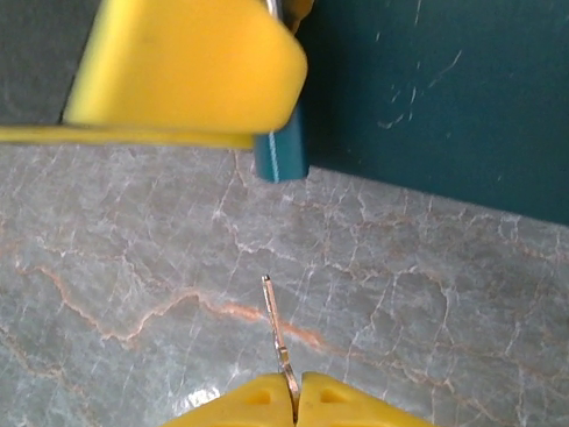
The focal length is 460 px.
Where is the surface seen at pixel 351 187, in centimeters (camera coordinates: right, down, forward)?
(3.0, -1.1, 20.5)

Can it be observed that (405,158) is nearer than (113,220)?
Yes

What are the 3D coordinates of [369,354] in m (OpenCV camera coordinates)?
(0.033, 0.055, 0.174)

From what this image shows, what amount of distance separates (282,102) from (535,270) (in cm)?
12.5

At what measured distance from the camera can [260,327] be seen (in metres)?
0.20

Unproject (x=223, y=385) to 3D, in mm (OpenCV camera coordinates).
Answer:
(-26, 75, 195)

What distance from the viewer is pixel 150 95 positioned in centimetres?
6.4

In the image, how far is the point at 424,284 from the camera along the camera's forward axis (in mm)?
175

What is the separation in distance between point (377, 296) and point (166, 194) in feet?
0.44

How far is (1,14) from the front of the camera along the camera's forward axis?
5.6 cm

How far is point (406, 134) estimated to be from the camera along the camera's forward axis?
91 millimetres

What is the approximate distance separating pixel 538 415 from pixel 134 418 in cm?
16.8

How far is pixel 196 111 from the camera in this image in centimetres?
7.0

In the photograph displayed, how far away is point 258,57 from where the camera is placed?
0.08 m

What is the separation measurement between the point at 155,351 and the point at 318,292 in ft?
0.28

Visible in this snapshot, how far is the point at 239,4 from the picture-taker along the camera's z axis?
0.231ft

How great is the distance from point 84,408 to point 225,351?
3.28 inches

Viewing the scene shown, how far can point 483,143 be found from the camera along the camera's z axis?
3.26 inches

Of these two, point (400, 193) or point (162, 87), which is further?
point (400, 193)

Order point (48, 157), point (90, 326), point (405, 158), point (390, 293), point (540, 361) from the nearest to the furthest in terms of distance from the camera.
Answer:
point (405, 158) < point (540, 361) < point (390, 293) < point (90, 326) < point (48, 157)

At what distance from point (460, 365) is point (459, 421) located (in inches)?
0.73

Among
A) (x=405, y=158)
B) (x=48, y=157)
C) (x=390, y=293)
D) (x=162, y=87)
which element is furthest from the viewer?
(x=48, y=157)
